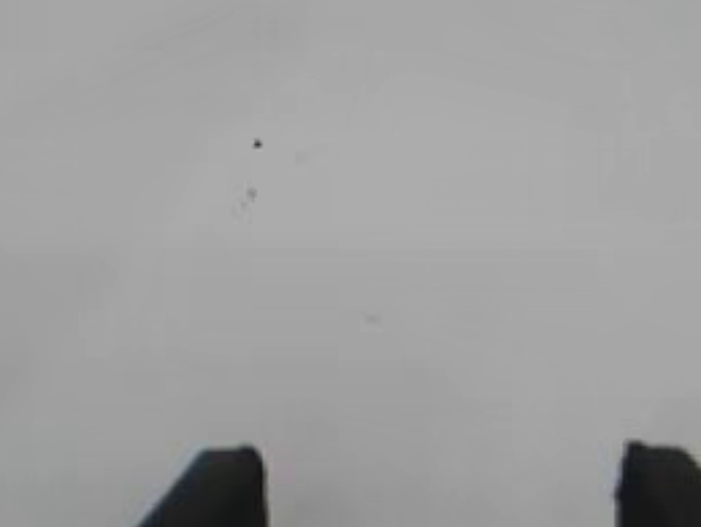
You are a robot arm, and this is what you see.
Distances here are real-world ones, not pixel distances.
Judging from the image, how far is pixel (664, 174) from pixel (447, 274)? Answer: 7.7cm or so.
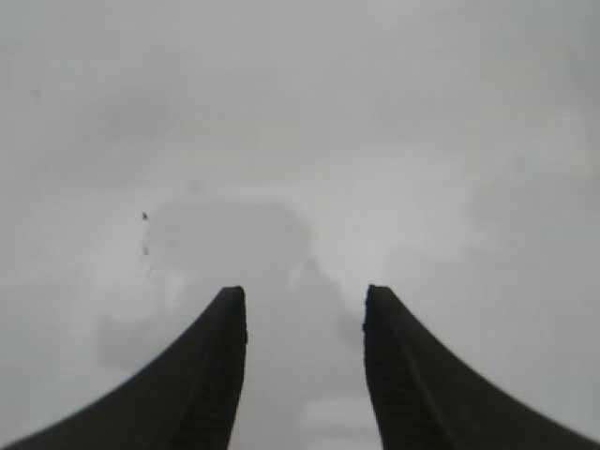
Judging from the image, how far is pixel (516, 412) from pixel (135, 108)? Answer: 26.8cm or so.
